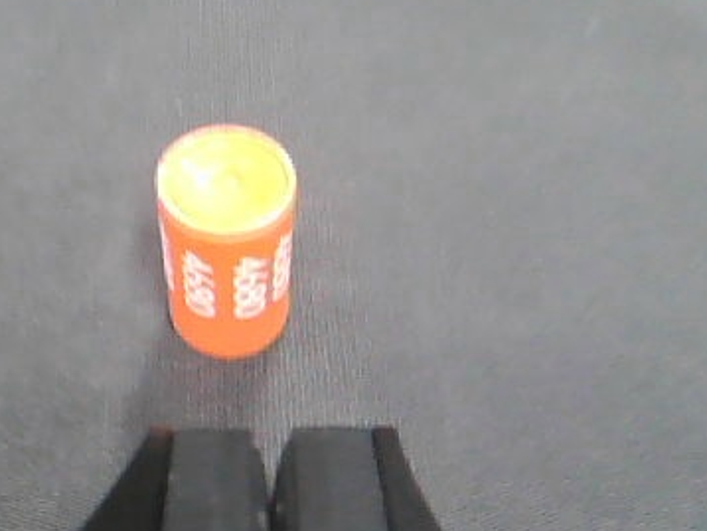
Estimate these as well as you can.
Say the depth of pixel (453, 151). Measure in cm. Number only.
42.8

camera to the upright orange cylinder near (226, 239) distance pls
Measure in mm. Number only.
301

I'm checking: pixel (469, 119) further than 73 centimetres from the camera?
nope

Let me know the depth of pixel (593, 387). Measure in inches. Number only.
14.3

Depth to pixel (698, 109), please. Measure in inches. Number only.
17.7

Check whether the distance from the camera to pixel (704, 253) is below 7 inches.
nope

